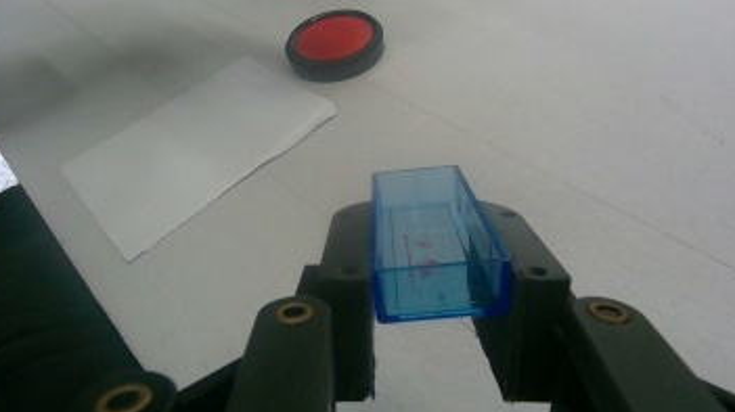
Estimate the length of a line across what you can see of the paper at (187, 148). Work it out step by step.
Physical size ≈ 14.6 cm
Endpoints: (95, 215), (286, 79)
Apparent size = sqrt((286 - 95)^2 + (215 - 79)^2) = 234 px
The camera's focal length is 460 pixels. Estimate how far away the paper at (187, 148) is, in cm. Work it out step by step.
Distance from the camera = focal length * physical size / apparent size = 460 * 14.6 / 234 = 28.7 cm
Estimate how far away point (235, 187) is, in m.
0.260
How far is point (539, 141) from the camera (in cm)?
24.9
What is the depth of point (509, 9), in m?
0.329
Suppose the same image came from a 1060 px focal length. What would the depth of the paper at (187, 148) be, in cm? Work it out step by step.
Distance from the camera = focal length * physical size / apparent size = 1060 * 14.6 / 234 = 66.1 cm
